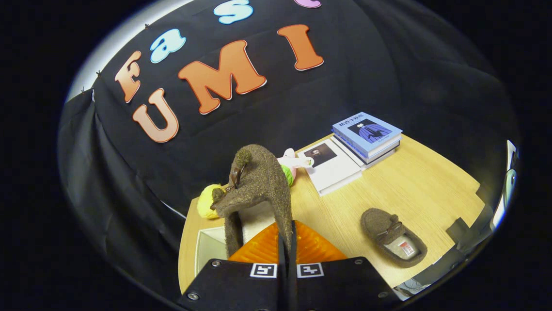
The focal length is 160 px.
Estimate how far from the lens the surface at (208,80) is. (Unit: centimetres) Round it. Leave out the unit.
63
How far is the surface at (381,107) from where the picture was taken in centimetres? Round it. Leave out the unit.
78
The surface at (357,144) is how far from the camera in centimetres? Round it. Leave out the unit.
47
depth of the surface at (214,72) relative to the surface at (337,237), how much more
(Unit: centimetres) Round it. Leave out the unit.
27
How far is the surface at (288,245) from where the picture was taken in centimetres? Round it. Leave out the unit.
10
